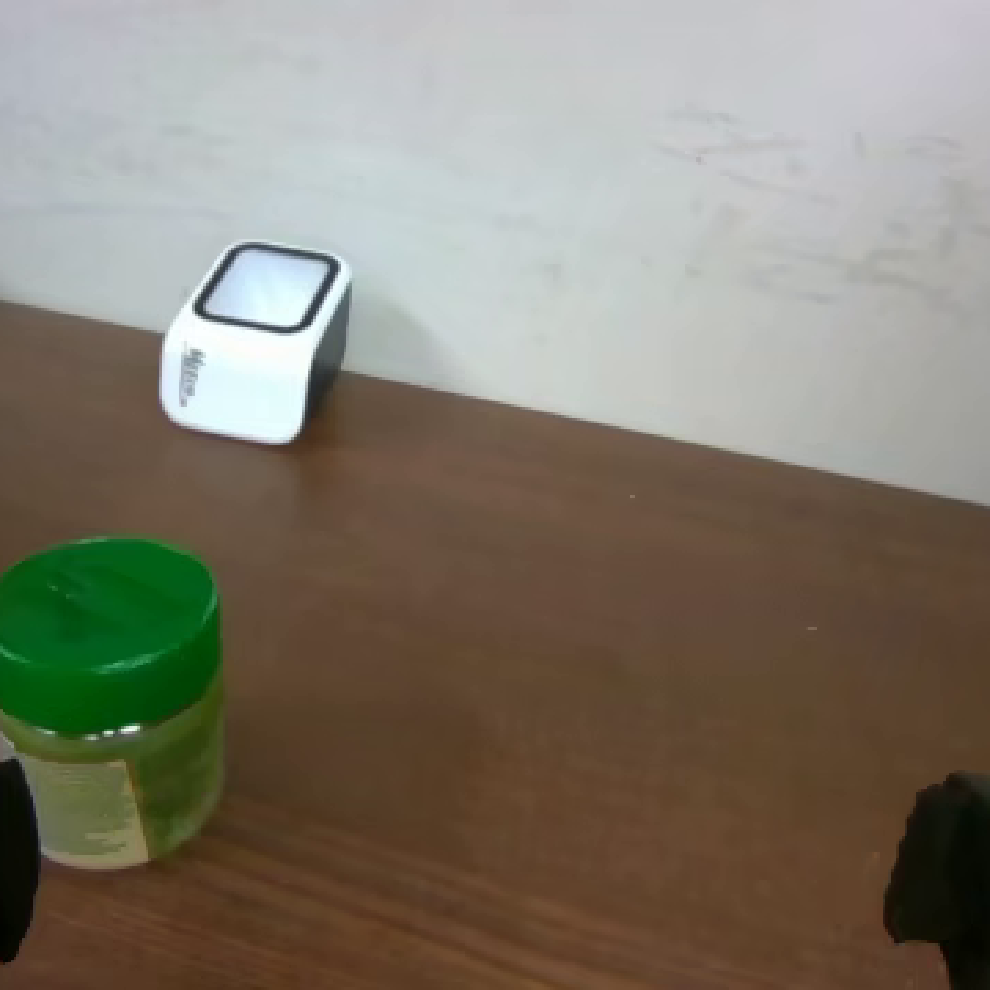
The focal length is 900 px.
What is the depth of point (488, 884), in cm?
29.2
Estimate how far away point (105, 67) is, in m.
0.597
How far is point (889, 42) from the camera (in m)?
0.485
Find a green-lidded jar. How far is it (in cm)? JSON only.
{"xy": [100, 609], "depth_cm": 25.7}
